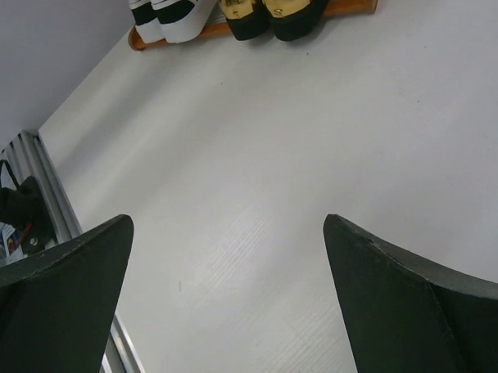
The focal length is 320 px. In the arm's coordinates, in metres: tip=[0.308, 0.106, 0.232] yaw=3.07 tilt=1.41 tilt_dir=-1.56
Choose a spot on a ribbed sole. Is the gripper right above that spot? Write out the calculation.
Ribbed sole: pixel (293, 27)
Spot straight below the gripper: (324, 297)
Error right in the picture ≈ 0.017 m (measured parallel to the ground, though from here the point appears left of the landing spot)
Error up in the picture ≈ 0.348 m
Picture right, in the arm's axes = (cos(yaw), sin(yaw)) = (cos(3.07), sin(3.07)) = (-0.997, 0.072)
Picture up, in the arm's axes = (-sin(yaw), cos(yaw)) = (-0.072, -0.997)
Move = error right · picture right + error up · picture up = 0.017 · (-0.997, 0.072) + 0.348 · (-0.072, -0.997) = (-0.042, -0.346) m
Goal = tip + move = (0.308, 0.106) + (-0.042, -0.346) = (0.266, -0.240) m
Length of the move = √((-0.042)² + (-0.346)²) = 0.349 m
Lined up (within 0.02 m)? 0.349 ≥ 0.02, so no
